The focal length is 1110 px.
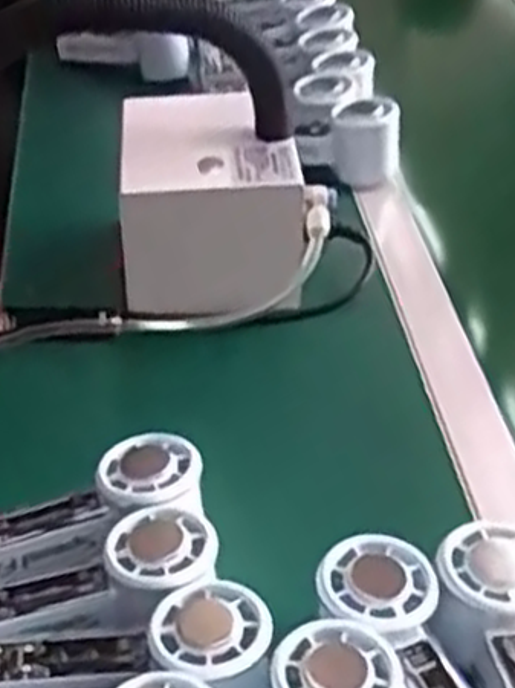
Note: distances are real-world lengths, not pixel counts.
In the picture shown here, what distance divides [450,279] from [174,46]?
1084 millimetres

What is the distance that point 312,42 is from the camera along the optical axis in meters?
1.060

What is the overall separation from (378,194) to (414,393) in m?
0.189

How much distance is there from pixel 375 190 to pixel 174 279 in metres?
0.254

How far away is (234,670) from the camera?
1.616 feet

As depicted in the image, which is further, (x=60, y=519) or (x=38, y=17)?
(x=38, y=17)

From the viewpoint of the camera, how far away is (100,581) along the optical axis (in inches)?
21.84

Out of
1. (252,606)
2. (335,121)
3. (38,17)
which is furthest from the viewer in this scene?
(335,121)

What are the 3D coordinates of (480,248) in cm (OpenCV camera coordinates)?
(38.3, -16.1, 199.2)

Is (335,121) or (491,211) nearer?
(335,121)

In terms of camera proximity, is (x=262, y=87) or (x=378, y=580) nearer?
(x=378, y=580)

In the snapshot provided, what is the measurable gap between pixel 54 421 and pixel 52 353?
0.056m

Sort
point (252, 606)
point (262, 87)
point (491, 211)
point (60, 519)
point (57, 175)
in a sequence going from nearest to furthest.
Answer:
1. point (252, 606)
2. point (60, 519)
3. point (262, 87)
4. point (57, 175)
5. point (491, 211)

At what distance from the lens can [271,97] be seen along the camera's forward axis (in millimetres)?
789

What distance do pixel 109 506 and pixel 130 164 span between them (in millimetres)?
307

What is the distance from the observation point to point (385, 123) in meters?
0.946

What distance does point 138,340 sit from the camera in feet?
2.617

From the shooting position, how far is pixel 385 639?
509mm

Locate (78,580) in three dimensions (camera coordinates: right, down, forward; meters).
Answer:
(-0.092, 0.122, 0.558)

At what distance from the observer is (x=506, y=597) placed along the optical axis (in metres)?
0.528

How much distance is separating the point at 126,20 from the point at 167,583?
14.01 inches

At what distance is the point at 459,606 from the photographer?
536 mm

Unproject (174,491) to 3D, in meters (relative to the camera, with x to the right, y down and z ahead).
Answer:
(-0.044, 0.079, 0.585)
